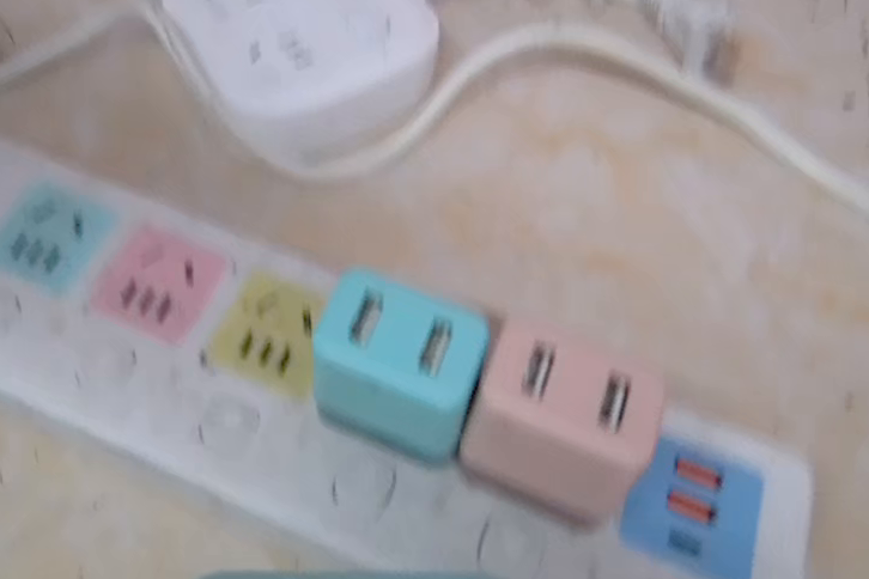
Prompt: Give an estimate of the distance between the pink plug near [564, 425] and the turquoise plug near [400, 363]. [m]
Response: 0.039

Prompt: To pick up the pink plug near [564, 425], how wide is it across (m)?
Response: 0.040

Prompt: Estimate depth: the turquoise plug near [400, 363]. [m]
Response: 0.191

